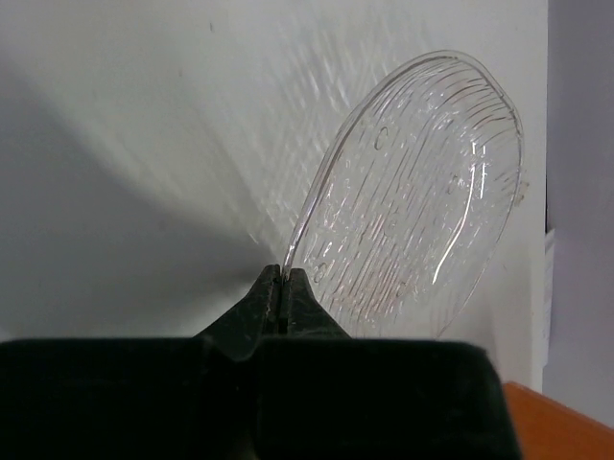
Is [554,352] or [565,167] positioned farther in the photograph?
[554,352]

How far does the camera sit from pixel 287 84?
0.130 metres

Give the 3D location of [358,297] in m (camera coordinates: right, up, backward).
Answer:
(0.029, -0.032, -0.187)

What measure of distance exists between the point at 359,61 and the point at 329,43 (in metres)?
0.018

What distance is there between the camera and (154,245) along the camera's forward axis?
0.116 m

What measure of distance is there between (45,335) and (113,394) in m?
0.092

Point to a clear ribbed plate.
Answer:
[413, 211]

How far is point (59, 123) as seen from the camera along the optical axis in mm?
92

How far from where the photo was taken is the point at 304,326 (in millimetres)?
86

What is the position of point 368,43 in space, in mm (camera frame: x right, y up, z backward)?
(28, 76, -150)

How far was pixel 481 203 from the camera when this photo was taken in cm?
24.1

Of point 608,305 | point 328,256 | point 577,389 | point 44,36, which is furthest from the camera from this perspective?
point 577,389

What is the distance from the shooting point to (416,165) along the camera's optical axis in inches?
7.39

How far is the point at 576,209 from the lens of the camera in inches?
15.46

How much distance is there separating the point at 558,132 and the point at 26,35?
0.398 meters

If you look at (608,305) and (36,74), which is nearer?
(36,74)

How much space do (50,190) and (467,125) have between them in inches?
7.83

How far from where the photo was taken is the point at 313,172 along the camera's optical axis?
0.150 m
